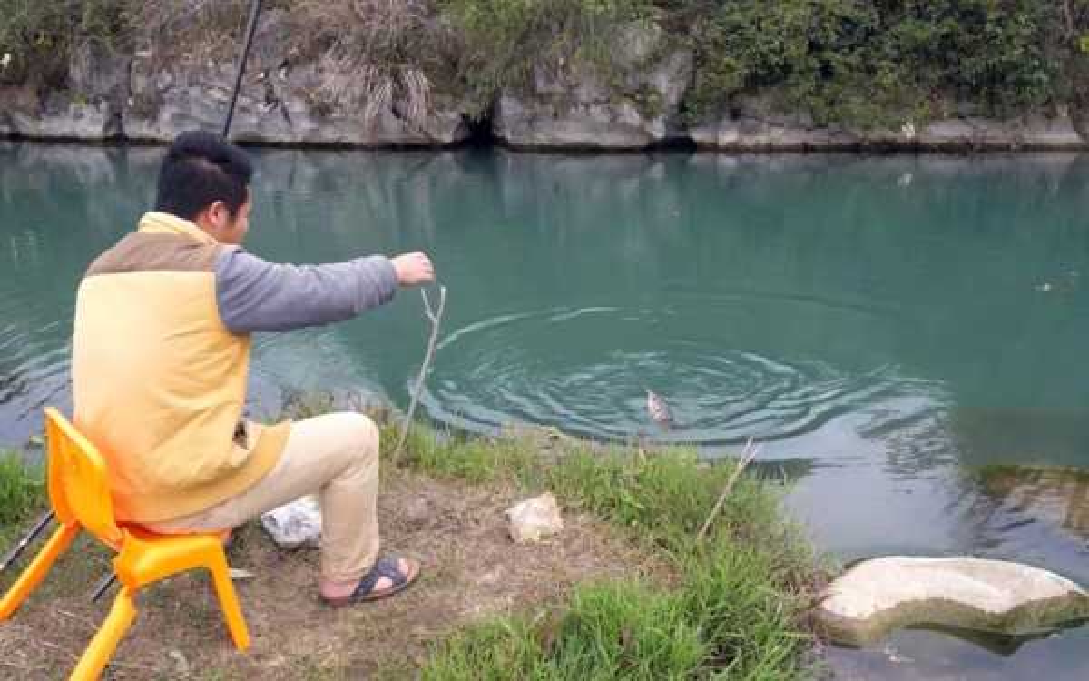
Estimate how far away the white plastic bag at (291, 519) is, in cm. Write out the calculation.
Edges: (260, 522), (321, 522)
True span ≈ 21.3 cm
Span in the image = 321 - 260 = 61 px
Focal length ≈ 1050 px
Depth = focal length * true span / span in the image = 1050 * 21.3 / 61 = 366.6 cm
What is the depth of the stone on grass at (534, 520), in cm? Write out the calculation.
Edges: (507, 529), (562, 510)
True span ≈ 20.8 cm
Span in the image = sqrt((562 - 507)^2 + (529 - 510)^2) = 58 px
Depth = focal length * true span / span in the image = 1050 * 20.8 / 58 = 376.6 cm
